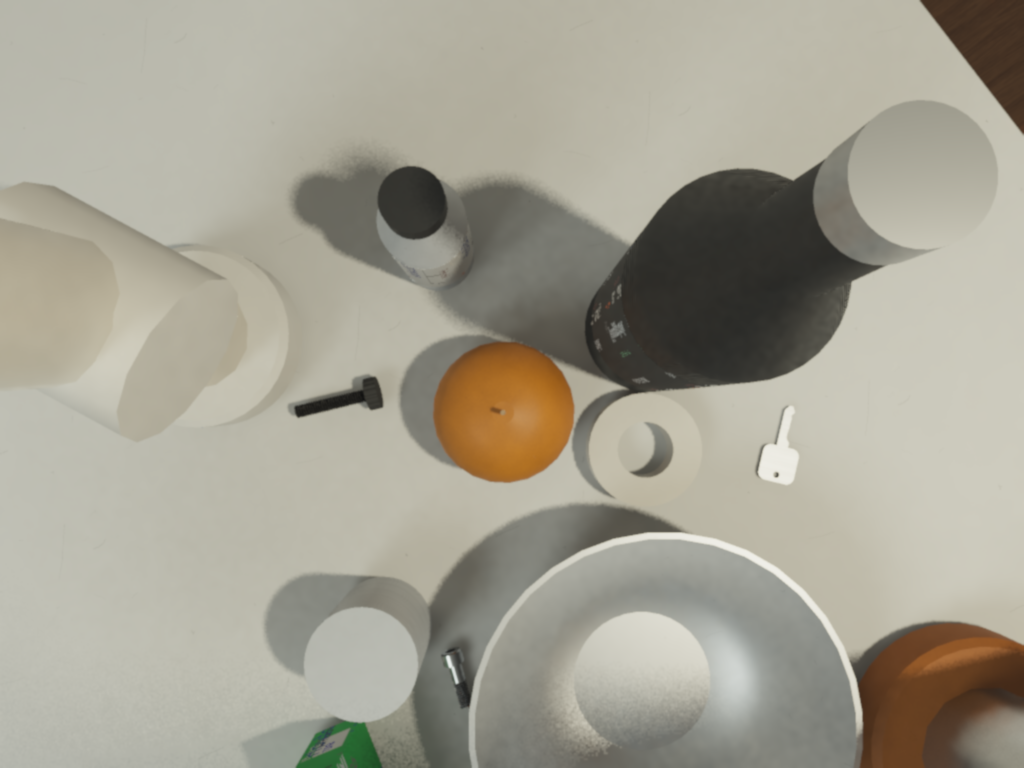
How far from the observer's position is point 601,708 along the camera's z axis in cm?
44.0

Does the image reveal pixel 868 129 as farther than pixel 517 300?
No

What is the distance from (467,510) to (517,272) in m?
0.146

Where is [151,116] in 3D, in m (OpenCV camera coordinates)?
(-0.218, -0.162, 0.454)

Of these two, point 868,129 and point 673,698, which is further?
point 673,698

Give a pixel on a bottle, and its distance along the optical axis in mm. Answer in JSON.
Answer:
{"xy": [780, 253], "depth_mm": 191}

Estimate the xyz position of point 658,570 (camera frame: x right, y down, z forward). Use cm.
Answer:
(8.3, 10.6, 42.6)

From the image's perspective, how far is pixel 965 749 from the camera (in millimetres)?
377

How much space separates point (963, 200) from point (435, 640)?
37.6 cm

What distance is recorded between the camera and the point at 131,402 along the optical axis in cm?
29.2

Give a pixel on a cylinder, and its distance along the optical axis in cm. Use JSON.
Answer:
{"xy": [369, 650], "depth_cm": 37.8}

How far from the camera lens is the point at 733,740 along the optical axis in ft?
1.413

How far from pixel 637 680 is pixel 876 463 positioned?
0.192 m

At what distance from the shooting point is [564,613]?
1.413ft

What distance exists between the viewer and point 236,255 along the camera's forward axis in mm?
419

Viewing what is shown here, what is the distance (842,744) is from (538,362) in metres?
0.249

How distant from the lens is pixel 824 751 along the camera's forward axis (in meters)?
0.392

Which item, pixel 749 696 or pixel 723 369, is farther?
pixel 749 696

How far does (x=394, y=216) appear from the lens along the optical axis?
331 mm
